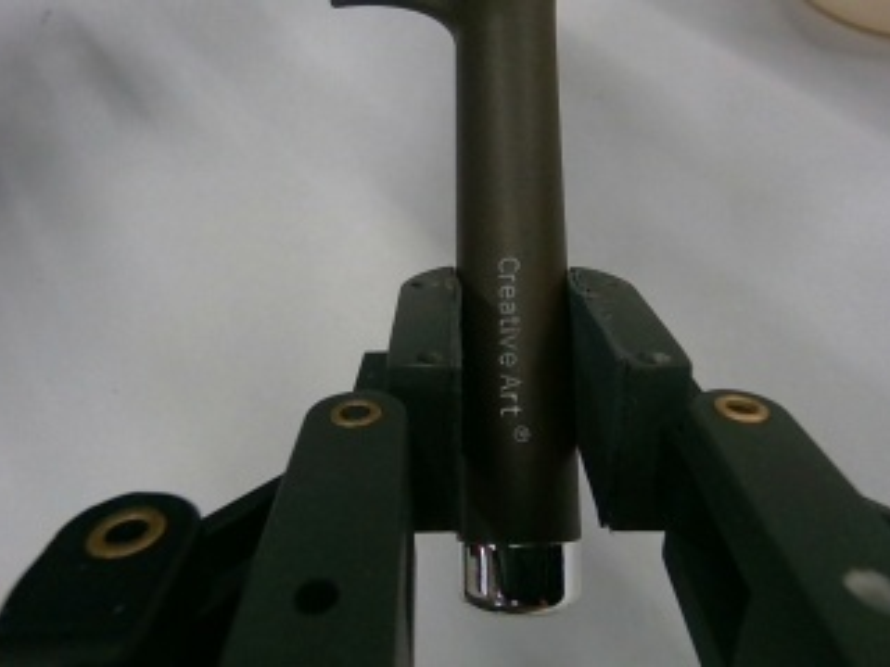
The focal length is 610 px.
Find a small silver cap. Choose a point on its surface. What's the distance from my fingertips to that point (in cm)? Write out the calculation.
Where the fingertips would meet: at (516, 368), depth ≈ 11.2 cm
Small silver cap: at (513, 576), depth ≈ 7.9 cm
Ahead = object depth − fingertip depth = 7.9 − 11.2 = -3.3 cm
Right of the fingertips ≈ -0.3 cm
Down from the fingertips ≈ 2.5 cm
Distance = √(ahead² + right² + down²) = √((-3.3)² + (-0.3)² + 2.5²) = 4.2 cm
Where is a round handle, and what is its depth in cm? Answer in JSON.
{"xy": [513, 279], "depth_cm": 8.3}
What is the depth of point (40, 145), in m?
0.25
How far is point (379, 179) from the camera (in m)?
0.20
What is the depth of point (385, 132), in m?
0.21
